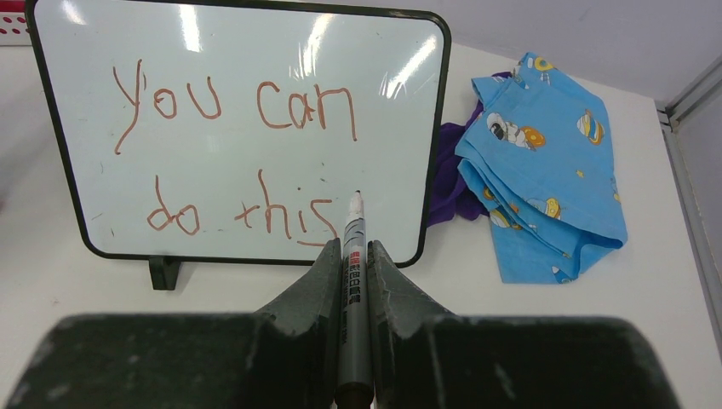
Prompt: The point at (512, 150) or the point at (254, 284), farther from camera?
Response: The point at (512, 150) is further away.

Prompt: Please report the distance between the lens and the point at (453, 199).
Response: Around 37.6 cm.

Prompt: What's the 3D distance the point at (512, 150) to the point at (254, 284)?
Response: Just about 32.3 cm.

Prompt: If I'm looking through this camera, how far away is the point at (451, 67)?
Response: 56.5 cm, roughly.

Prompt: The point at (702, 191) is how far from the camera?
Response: The depth is 50.8 cm.

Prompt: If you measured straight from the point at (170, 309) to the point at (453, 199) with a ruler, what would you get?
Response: Estimated: 28.6 cm.

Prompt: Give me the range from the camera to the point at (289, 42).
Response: 26.4 cm, roughly.

